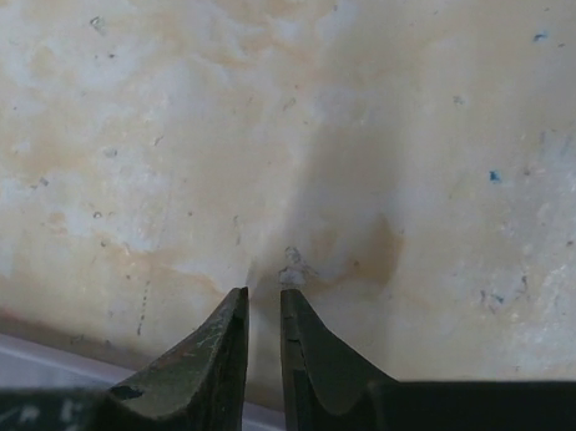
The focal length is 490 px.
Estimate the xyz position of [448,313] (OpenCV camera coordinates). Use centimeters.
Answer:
(4.6, 2.8, 14.1)

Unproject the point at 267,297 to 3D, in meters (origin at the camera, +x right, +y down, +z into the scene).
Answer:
(-0.007, 0.026, 0.153)

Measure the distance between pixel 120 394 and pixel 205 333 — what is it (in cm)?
3.4

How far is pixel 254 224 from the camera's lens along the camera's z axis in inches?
5.84

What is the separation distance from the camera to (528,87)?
0.408 ft

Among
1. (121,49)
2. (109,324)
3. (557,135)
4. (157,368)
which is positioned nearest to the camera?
(157,368)

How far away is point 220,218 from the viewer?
0.15 meters

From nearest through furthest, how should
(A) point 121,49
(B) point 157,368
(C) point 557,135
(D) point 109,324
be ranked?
(B) point 157,368 < (C) point 557,135 < (A) point 121,49 < (D) point 109,324

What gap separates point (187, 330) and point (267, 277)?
1.38 inches

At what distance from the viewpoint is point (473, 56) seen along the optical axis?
0.12 metres

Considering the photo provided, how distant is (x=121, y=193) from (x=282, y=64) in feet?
0.21

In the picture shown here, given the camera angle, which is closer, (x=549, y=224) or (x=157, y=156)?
(x=549, y=224)

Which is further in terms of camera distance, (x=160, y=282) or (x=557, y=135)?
(x=160, y=282)

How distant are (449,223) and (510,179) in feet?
0.06

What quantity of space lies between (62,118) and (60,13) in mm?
32

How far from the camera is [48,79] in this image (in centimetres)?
15.3

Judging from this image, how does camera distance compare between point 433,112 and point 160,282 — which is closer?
point 433,112

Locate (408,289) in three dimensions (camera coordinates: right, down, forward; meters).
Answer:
(0.035, 0.022, 0.142)

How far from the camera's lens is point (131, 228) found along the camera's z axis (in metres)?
0.16

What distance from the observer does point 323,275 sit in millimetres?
147

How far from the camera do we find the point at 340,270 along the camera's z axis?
0.14m

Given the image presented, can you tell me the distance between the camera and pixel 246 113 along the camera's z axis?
142mm
